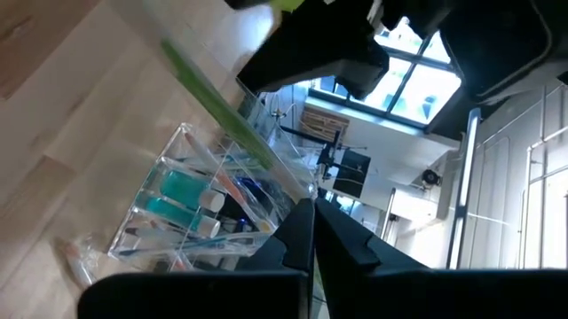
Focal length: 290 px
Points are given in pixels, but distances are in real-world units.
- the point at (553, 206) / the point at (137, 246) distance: 377 cm
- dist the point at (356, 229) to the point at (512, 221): 410 cm
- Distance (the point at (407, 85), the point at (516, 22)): 503 cm
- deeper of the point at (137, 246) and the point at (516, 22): the point at (137, 246)
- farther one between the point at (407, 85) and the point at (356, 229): the point at (407, 85)
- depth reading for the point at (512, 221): 323 cm
